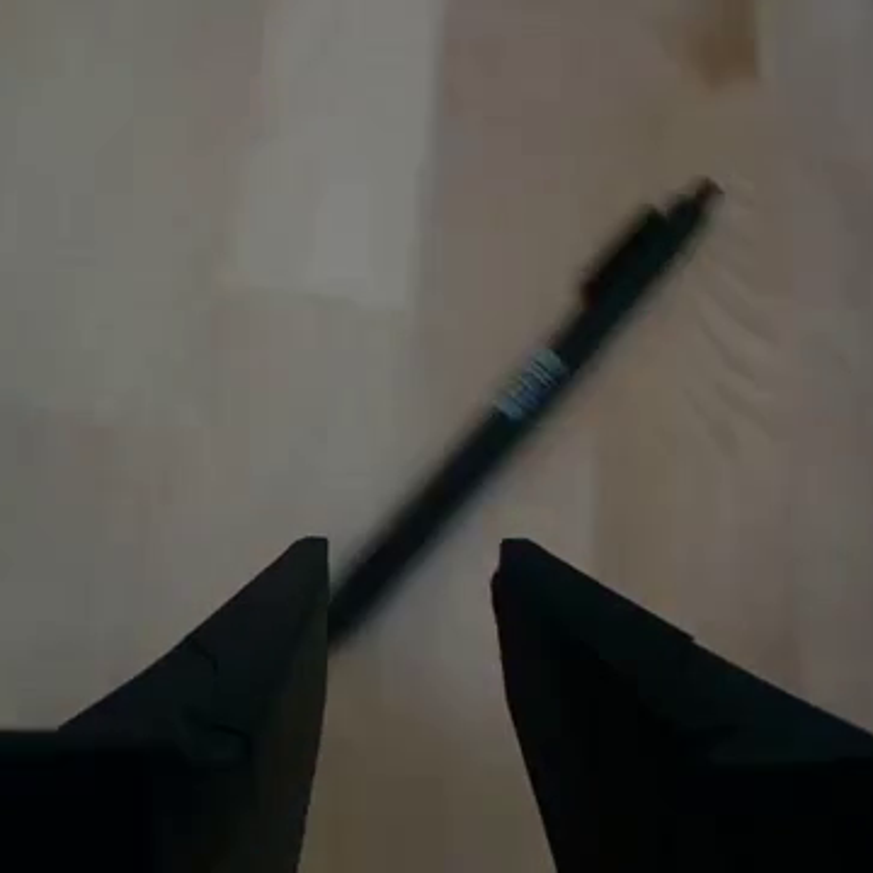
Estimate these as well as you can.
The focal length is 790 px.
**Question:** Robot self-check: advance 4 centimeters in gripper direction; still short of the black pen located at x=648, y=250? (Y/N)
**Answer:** Y

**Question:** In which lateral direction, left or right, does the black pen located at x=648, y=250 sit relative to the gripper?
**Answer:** To line up with the black pen located at x=648, y=250, the gripper must shift right.

